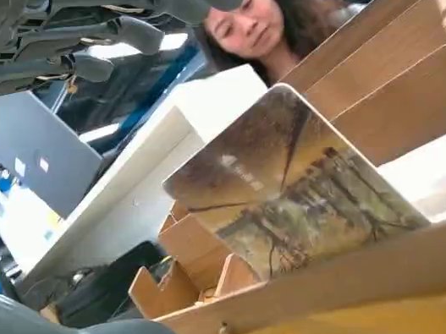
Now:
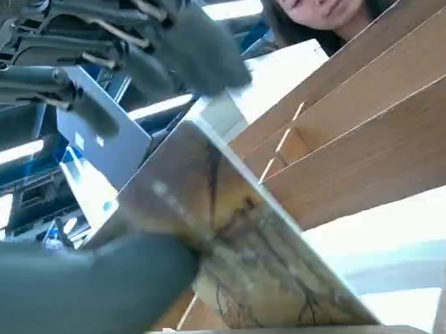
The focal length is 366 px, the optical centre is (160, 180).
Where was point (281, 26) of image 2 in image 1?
[213, 54]
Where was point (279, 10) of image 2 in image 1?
[211, 39]
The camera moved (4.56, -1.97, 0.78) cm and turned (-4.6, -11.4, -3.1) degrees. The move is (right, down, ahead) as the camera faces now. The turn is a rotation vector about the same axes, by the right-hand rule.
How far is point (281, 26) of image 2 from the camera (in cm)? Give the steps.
Same point in image 1: (213, 54)
Lens distortion: small
Corrected for the turn = (213, 54) rotated by (4.6, 11.4, 3.1) degrees = (302, 18)
Disparity in x = 302 - 281 = 21 px
Pixels from centre = 302 - 160 = 142 px
Depth = (focal length × move right - pixels from centre × move ahead) / disparity = (366 × 4.56 - 142 × 0.78) / 21 = (1668.96 - 110.76) / 21 = 1558.2 / 21 = 74.2 cm
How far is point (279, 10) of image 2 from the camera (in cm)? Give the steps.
Same point in image 1: (211, 39)
Lens distortion: small
Corrected for the turn = (211, 39) rotated by (4.6, 11.4, 3.1) degrees = (301, 1)
Disparity in x = 301 - 279 = 22 px
Pixels from centre = 301 - 160 = 141 px
Depth = (focal length × move right - pixels from centre × move ahead) / disparity = (366 × 4.56 - 141 × 0.78) / 22 = (1668.96 - 109.98) / 22 = 1558.98 / 22 = 70.9 cm
